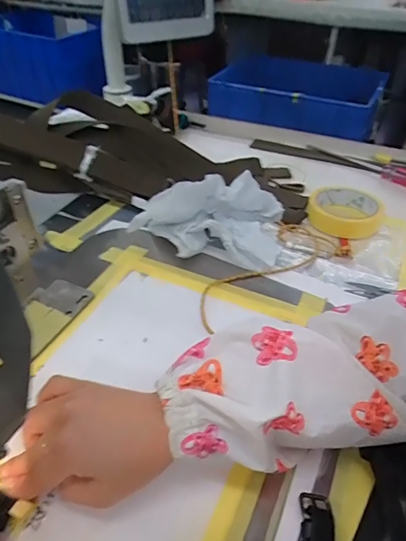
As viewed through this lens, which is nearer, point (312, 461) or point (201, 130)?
point (312, 461)

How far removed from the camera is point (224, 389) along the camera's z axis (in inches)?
10.73

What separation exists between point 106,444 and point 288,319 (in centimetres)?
22.7

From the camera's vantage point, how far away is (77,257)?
483 millimetres

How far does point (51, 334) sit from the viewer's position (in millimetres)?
390

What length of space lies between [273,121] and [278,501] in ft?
7.50

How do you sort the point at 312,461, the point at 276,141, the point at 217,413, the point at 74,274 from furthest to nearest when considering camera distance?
the point at 276,141 > the point at 74,274 > the point at 312,461 > the point at 217,413

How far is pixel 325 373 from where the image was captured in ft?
0.88

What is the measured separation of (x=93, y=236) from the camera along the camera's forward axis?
1.685 feet

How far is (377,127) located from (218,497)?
2.46 m

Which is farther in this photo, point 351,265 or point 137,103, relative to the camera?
point 137,103

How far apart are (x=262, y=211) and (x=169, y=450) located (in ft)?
1.02

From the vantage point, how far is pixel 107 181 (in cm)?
55.7

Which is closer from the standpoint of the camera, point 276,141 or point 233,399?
point 233,399

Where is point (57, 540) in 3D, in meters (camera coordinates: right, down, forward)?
(-0.094, 0.175, 0.272)

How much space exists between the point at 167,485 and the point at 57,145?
443mm

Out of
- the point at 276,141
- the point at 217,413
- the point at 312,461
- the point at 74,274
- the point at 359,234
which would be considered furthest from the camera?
the point at 276,141

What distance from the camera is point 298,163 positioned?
71.2 cm

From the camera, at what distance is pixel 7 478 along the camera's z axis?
0.28 meters

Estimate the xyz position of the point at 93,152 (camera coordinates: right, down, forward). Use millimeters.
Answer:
(-146, -158, 561)

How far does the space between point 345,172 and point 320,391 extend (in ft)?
1.68

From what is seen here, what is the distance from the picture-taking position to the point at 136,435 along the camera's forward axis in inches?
10.16

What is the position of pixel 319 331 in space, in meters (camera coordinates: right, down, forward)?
(0.079, 0.042, 0.286)
